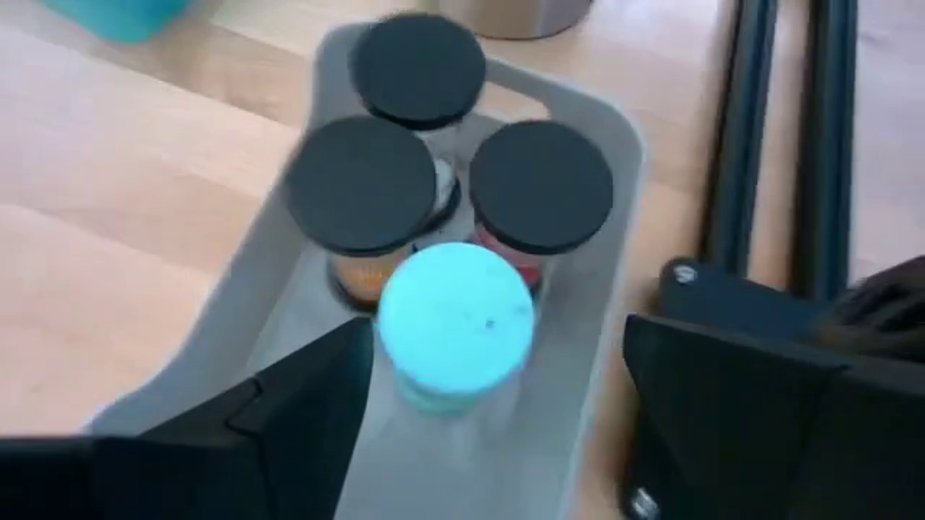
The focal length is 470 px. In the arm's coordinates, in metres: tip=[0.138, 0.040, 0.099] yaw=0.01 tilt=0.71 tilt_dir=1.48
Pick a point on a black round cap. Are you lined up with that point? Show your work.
Black round cap: pixel (541, 185)
Spot straight below the gripper: (492, 352)
Gap right in the picture: about 0.018 m
Gap up in the picture: about 0.054 m
Picture right, in the arm's axes = (cos(yaw), sin(yaw)) = (cos(0.01), sin(0.01)) = (1.000, 0.010)
Picture up, in the arm's axes = (-sin(yaw), cos(yaw)) = (-0.010, 1.000)
Move = gap right * picture right + gap up * picture up = 0.018 * (1.000, 0.010) + 0.054 * (-0.010, 1.000) = (0.017, 0.054) m
Target = tip + move = (0.138, 0.040) + (0.017, 0.054) = (0.155, 0.094) m
Distance to move = sqrt(0.017^2 + 0.054^2) = 0.057 m
Lined up (within 0.02 m)? 0.057 >= 0.02, so no
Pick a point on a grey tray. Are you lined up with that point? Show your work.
Grey tray: pixel (270, 309)
Spot straight below the gripper: (492, 352)
Gap right in the picture: about -0.091 m
Gap up in the picture: about 0.033 m
Picture right, in the arm's axes = (cos(yaw), sin(yaw)) = (cos(0.01), sin(0.01)) = (1.000, 0.010)
Picture up, in the arm's axes = (-sin(yaw), cos(yaw)) = (-0.010, 1.000)
Move = gap right * picture right + gap up * picture up = -0.091 * (1.000, 0.010) + 0.033 * (-0.010, 1.000) = (-0.091, 0.032) m
Target = tip + move = (0.138, 0.040) + (-0.091, 0.032) = (0.047, 0.072) m
Distance to move = sqrt((-0.091)^2 + 0.032^2) = 0.096 m
Lined up (within 0.02 m)? 0.096 >= 0.02, so no
